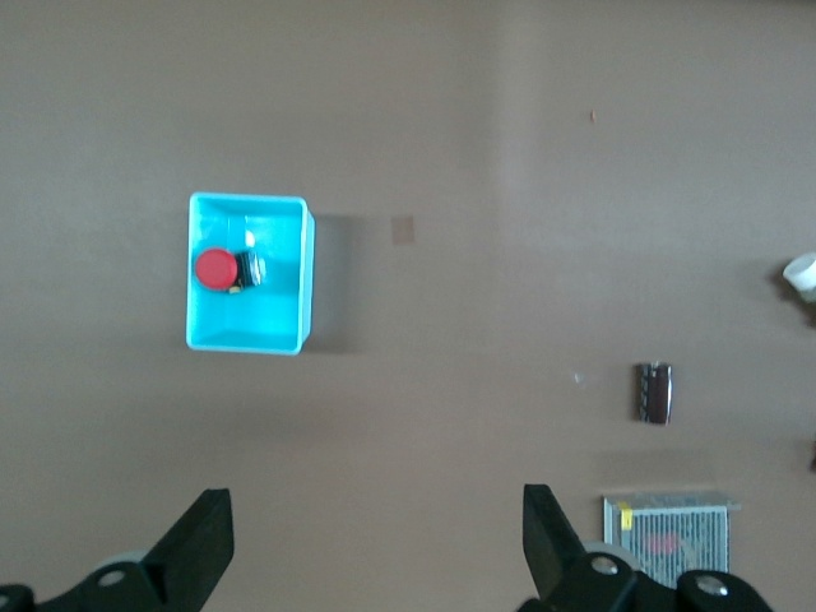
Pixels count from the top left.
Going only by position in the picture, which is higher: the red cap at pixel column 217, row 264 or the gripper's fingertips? The red cap at pixel column 217, row 264
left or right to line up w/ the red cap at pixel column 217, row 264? left
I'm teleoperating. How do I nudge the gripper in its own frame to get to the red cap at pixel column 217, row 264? Left by 16.6cm, then up by 8.0cm, then forward by 28.9cm
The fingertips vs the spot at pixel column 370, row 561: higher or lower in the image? Higher
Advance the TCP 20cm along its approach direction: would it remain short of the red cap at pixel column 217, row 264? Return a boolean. True
